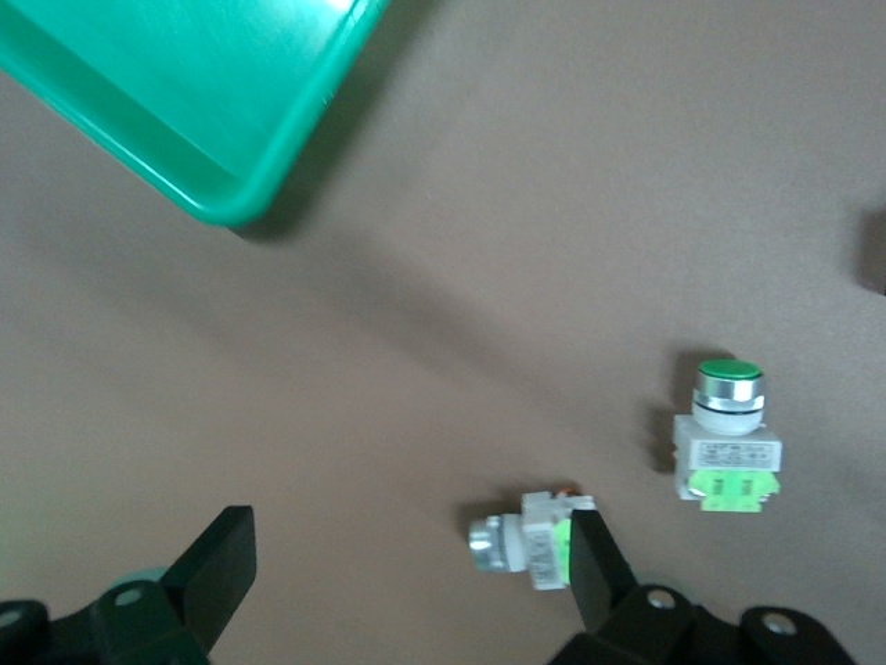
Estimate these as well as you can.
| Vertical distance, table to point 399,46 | 0.0 cm |
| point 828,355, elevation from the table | 0.0 cm |
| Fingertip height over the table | 11.3 cm |
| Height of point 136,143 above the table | 2.0 cm |
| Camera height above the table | 25.2 cm |
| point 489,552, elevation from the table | 2.5 cm |
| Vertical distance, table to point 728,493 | 2.8 cm |
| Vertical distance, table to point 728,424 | 2.5 cm |
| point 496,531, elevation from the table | 2.1 cm |
